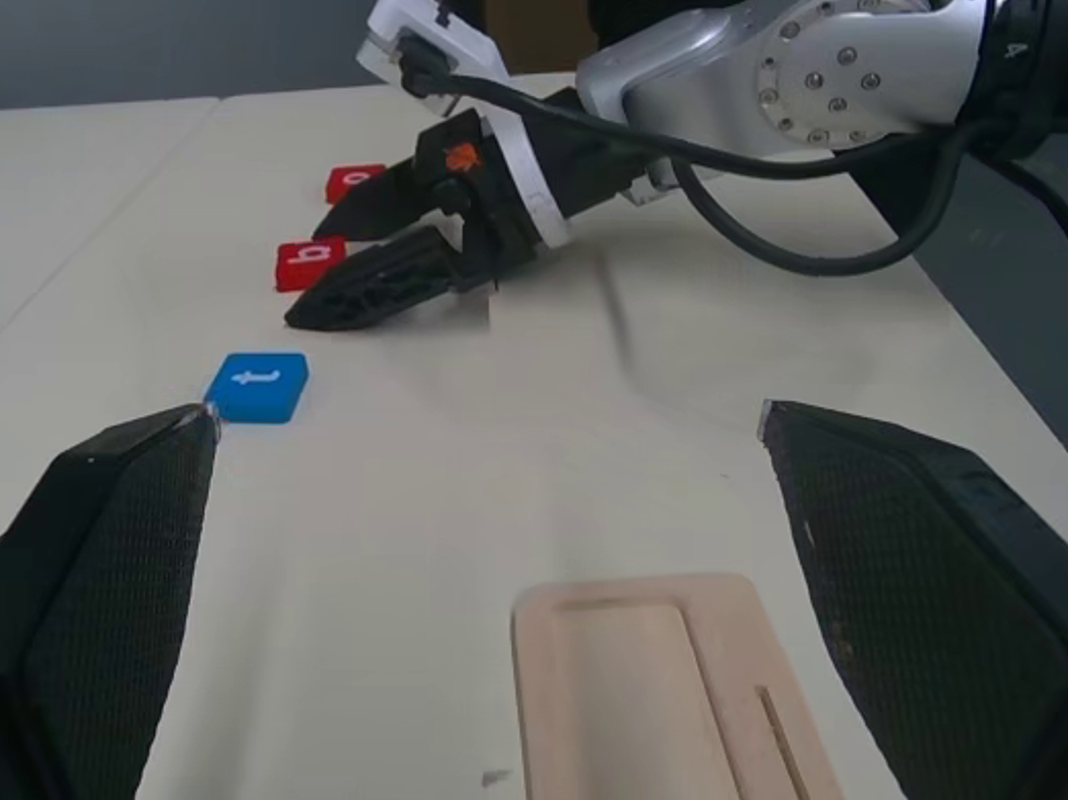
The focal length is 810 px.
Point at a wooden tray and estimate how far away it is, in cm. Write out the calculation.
Pixel: (668, 731)
Endpoints: (520, 708), (805, 708)
Size in the image = 805 - 520 = 285 px
Actual size ≈ 6.9 cm
Depth = focal length · actual size / size in the image = 810 · 6.9 / 285 = 19.6 cm
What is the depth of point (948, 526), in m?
0.07
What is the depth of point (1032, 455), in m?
0.26
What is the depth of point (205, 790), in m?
0.19
